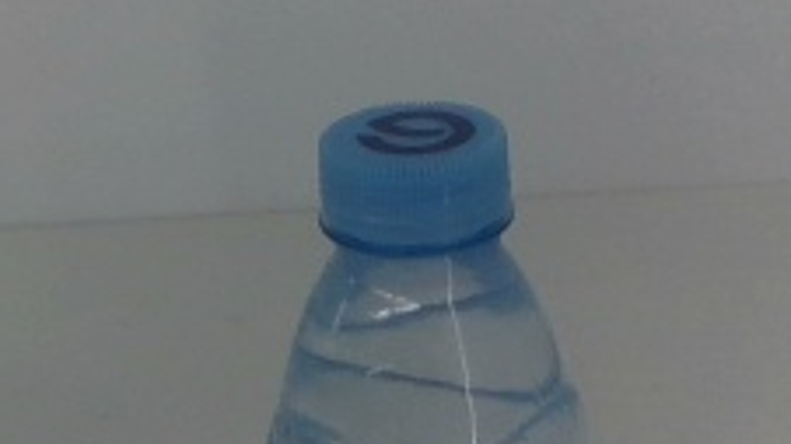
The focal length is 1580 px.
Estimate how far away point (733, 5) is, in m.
0.603
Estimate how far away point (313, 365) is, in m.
0.268
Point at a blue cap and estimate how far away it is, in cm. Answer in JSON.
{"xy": [411, 155], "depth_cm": 24.9}
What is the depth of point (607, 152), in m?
0.636
